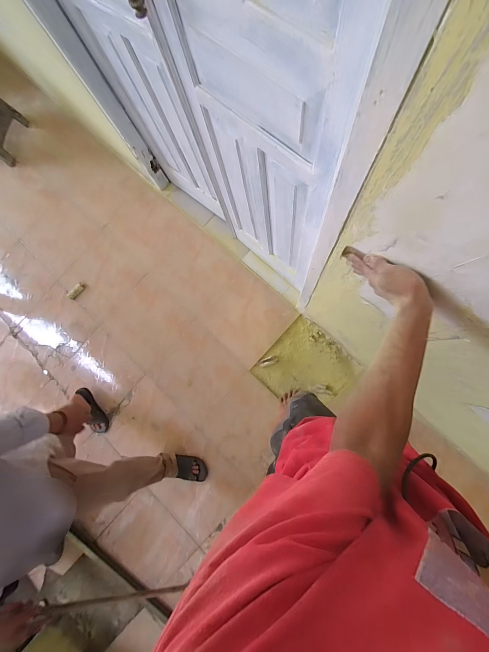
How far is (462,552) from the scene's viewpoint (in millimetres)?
281

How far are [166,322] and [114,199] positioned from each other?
80.6 centimetres

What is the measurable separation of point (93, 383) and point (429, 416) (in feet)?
5.402

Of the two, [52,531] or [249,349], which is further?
[249,349]

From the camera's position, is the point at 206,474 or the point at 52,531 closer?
the point at 52,531

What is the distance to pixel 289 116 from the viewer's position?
0.479 m

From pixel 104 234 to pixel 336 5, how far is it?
5.134ft

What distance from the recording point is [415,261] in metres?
0.432

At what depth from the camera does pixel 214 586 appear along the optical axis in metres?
0.170

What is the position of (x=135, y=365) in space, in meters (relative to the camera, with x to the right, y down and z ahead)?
(-0.592, 0.214, 1.474)

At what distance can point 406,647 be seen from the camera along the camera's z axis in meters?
0.150

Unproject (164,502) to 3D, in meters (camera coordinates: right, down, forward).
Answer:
(-0.426, 0.940, 1.441)

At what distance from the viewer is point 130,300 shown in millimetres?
1502

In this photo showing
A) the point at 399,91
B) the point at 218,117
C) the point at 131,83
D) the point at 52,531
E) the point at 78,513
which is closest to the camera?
the point at 399,91

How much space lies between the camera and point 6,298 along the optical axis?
1557 mm

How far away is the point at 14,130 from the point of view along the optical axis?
1664mm

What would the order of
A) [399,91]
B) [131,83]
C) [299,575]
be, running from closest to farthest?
[299,575] < [399,91] < [131,83]

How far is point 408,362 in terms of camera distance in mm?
390

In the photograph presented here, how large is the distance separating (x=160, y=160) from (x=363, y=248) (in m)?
1.247

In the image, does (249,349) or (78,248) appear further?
(78,248)

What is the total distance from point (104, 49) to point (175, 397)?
4.491ft

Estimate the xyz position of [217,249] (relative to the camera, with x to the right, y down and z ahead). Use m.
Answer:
(-0.148, -0.418, 1.482)

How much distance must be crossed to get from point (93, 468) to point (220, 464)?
62.4 cm
